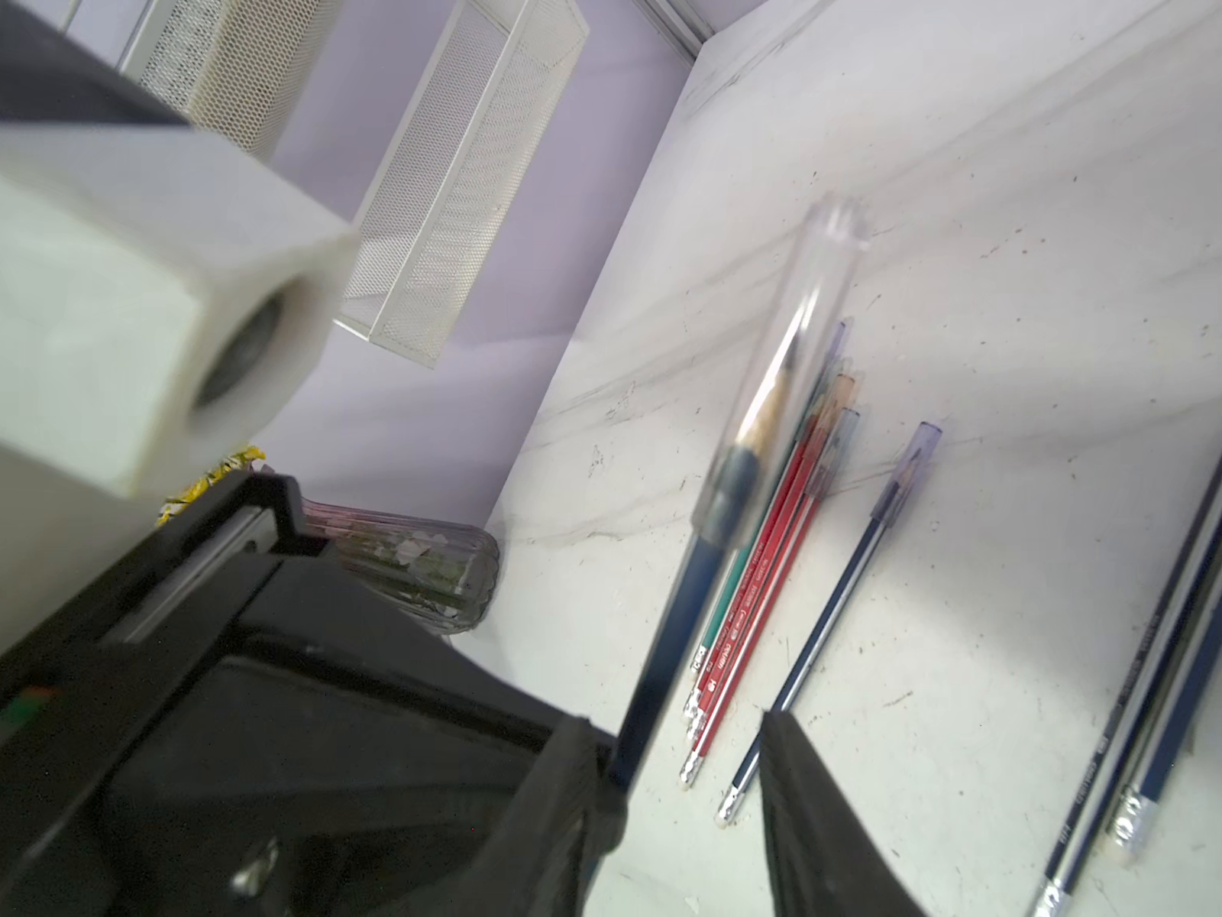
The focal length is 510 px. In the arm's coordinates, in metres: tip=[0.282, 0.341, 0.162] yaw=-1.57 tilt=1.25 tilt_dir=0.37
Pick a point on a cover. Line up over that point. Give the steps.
Cover: pixel (788, 358)
Spot straight below the gripper: (986, 789)
Offset right in the picture ~ 0.051 m (measured parallel to the ground, though from here the point appears left of the landing spot)
Offset up in the picture ~ 0.038 m
Picture right, in the arm's axes = (cos(yaw), sin(yaw)) = (cos(-1.57), sin(-1.57)) = (0.001, -1.000)
Picture up, in the arm's axes = (-sin(yaw), cos(yaw)) = (1.000, 0.001)
Move = offset right * picture right + offset up * picture up = 0.051 * (0.001, -1.000) + 0.038 * (1.000, 0.001) = (0.038, -0.051) m
Target = tip + move = (0.282, 0.341) + (0.038, -0.051) = (0.320, 0.290) m
Length of the move = sqrt(0.038**2 + (-0.051)**2) = 0.064 m
Lined up to begin with (within 0.02 m)? 0.064 >= 0.02, so no
